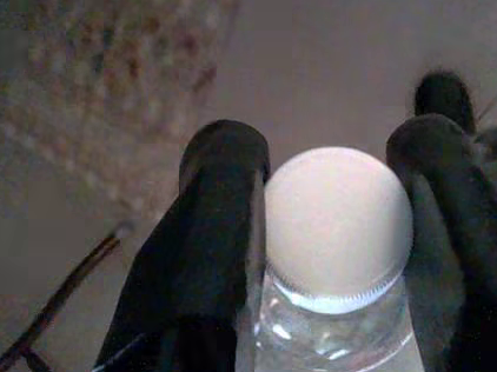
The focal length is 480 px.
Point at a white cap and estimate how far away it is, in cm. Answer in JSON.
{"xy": [337, 206], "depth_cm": 8.2}
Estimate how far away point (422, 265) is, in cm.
7.9
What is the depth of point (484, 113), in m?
0.58
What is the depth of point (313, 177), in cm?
8.5
